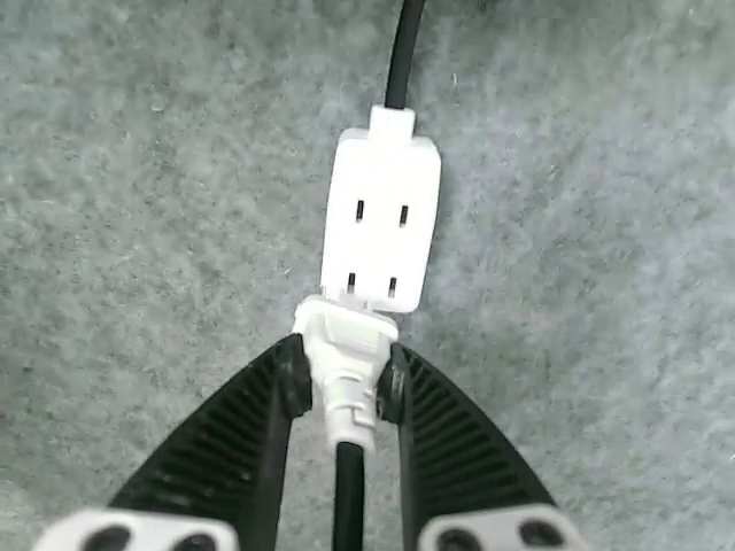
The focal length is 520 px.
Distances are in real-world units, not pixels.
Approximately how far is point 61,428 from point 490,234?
7.02 inches

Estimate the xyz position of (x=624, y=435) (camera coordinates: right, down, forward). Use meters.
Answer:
(0.095, 0.062, 0.201)

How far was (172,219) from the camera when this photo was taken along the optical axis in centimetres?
16.4

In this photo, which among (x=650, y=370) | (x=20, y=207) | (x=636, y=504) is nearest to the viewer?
(x=20, y=207)

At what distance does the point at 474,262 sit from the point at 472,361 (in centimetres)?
3.9

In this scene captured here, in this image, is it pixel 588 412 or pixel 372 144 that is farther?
pixel 588 412

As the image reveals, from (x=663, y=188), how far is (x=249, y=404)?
0.134 meters

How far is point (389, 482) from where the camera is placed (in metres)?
0.214

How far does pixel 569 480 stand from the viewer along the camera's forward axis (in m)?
0.211

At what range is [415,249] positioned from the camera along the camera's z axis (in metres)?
0.148

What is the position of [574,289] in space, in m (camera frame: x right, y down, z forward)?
(0.065, 0.005, 0.173)

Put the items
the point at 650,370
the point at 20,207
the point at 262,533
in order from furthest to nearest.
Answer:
1. the point at 650,370
2. the point at 20,207
3. the point at 262,533

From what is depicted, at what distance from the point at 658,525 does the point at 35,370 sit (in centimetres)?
25.8

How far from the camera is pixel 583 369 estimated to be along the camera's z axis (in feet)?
0.613

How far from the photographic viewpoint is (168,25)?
0.139 m

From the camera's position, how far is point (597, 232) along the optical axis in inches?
6.43

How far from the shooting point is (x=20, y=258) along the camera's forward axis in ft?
0.558

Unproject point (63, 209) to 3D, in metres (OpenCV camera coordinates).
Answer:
(-0.098, -0.021, 0.162)

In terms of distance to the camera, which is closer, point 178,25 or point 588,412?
point 178,25

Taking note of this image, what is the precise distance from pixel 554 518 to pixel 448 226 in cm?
10.1

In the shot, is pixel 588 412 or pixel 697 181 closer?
pixel 697 181

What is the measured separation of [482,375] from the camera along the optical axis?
0.619 ft

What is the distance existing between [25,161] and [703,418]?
248mm
